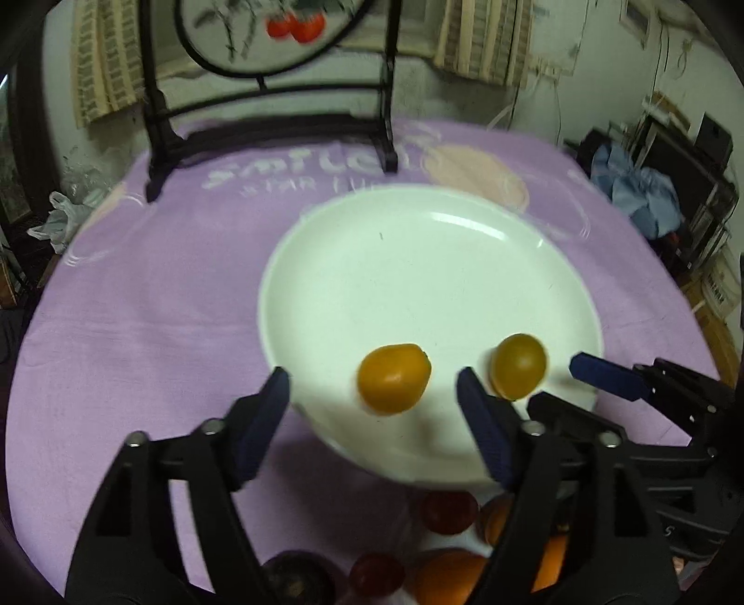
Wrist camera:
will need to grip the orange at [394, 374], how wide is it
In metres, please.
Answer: 0.038
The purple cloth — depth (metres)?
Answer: 0.173
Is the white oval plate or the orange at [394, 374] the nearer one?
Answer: orange
